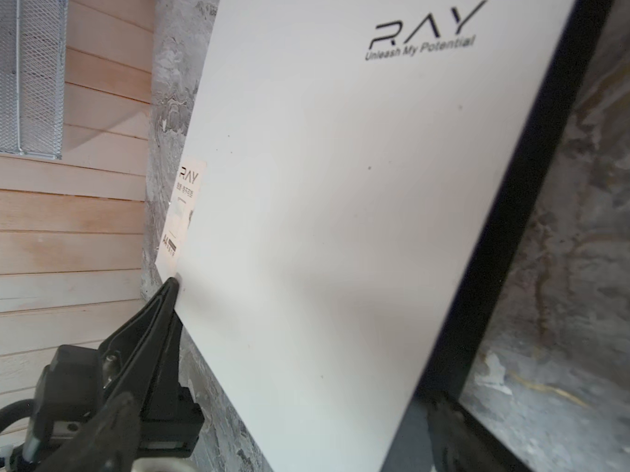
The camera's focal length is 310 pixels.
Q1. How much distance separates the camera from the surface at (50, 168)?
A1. 50.1cm

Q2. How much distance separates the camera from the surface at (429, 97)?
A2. 10.7cm

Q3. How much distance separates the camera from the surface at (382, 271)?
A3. 11.0cm

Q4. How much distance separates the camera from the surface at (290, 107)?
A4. 15.7cm

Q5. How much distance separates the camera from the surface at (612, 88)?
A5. 10.6cm

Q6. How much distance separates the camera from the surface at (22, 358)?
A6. 51.8cm

